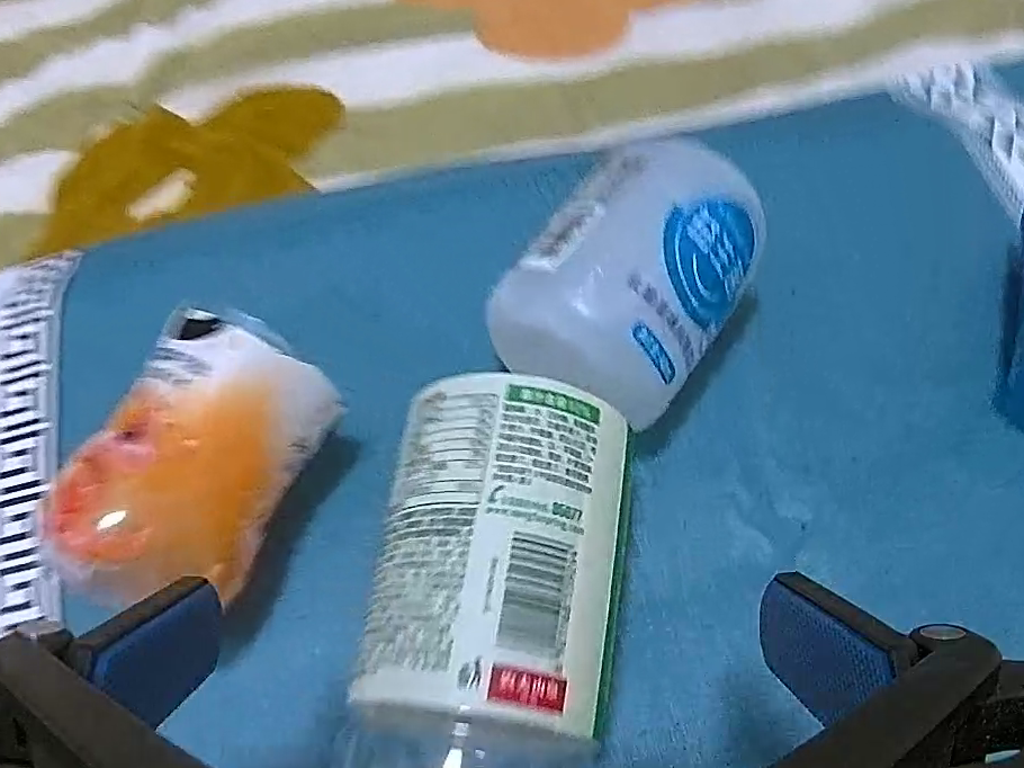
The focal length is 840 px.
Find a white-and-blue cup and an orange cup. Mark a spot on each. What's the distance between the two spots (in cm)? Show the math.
White-and-blue cup: at (632, 276), depth ≈ 21.2 cm
Orange cup: at (194, 445), depth ≈ 19.8 cm
Offset across the image ≈ 11.7 cm
Depth offset = 21.2 - 19.8 = 1.4 cm
Straight-line distance = √(offset across the image² + depth offset²) = √(11.7² + 1.4²) = 11.8 cm
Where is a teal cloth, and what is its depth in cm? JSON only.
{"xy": [846, 400], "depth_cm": 25.7}
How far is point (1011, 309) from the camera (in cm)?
27.3
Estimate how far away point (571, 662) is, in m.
0.170
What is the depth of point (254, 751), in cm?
21.0
